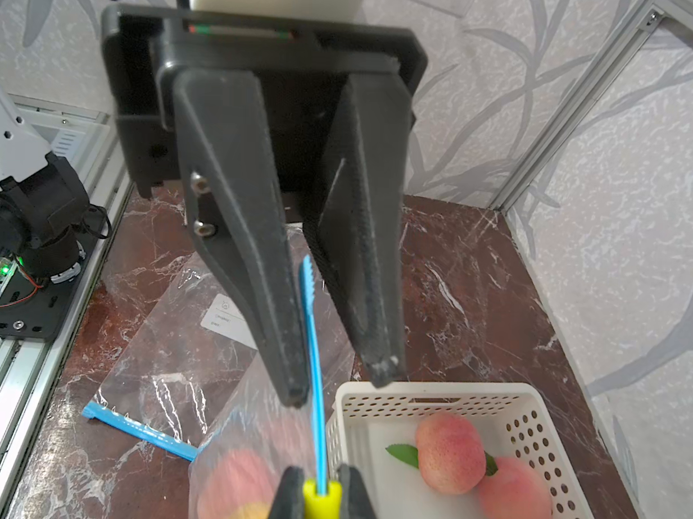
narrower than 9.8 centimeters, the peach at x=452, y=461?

Yes

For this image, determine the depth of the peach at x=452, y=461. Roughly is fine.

15 inches from the camera.

